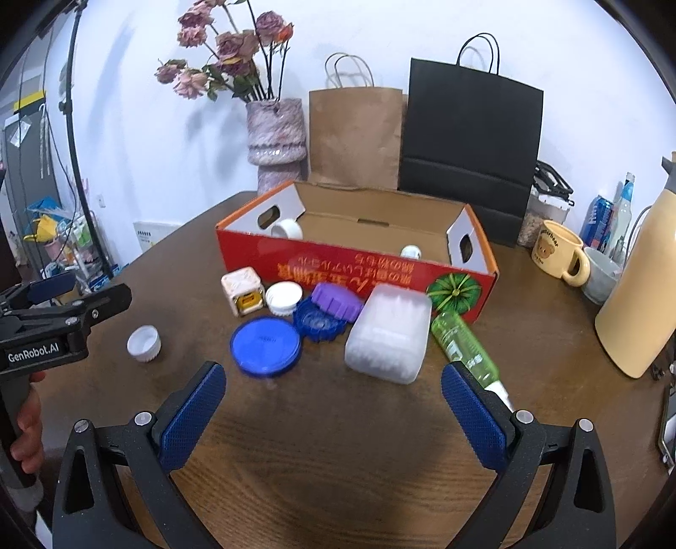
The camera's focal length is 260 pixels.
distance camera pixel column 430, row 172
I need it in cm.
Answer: ~41.0 centimetres
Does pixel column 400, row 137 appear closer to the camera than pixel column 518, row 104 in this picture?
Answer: No
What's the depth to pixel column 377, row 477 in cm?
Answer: ~14.3 centimetres
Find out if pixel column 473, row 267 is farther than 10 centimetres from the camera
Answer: Yes
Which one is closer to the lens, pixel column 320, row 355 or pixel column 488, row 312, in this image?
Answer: Pixel column 320, row 355
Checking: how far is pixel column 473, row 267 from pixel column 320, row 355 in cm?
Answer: ~20.0 centimetres
